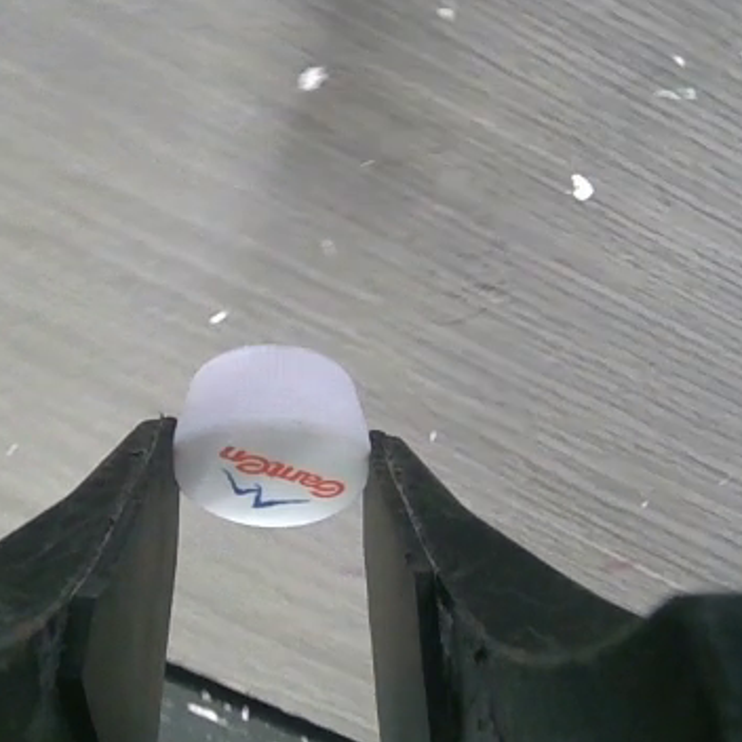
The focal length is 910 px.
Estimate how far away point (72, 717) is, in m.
0.077
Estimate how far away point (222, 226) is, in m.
0.207
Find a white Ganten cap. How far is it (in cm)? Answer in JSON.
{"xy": [272, 437], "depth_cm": 12.8}
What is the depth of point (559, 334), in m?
0.208
